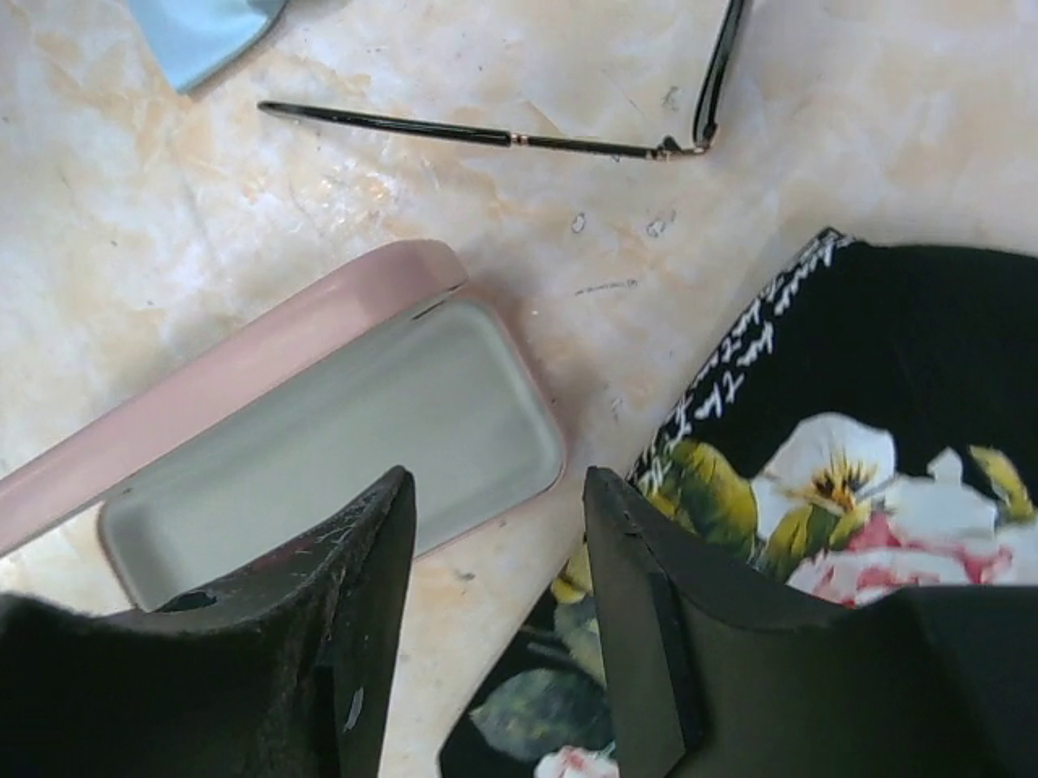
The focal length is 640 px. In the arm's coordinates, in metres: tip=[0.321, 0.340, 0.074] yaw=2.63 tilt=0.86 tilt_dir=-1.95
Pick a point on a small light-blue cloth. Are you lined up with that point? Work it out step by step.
Small light-blue cloth: at (197, 36)
Where the gripper would land, going straight down: (532, 452)
Offset right in the image ≈ -0.113 m
Offset up in the image ≈ 0.138 m
Image right, in the arm's axes = (cos(yaw), sin(yaw)) = (cos(2.63), sin(2.63)) = (-0.872, 0.490)
Image up, in the arm's axes = (-sin(yaw), cos(yaw)) = (-0.490, -0.872)
Move = offset right * image right + offset up * image up = -0.113 * (-0.872, 0.490) + 0.138 * (-0.490, -0.872) = (0.031, -0.176) m
Target = tip + move = (0.321, 0.340) + (0.031, -0.176) = (0.352, 0.164) m
Distance to move = sqrt(0.031^2 + (-0.176)^2) = 0.179 m
Lined up (within 0.02 m)? 0.179 >= 0.02, so no
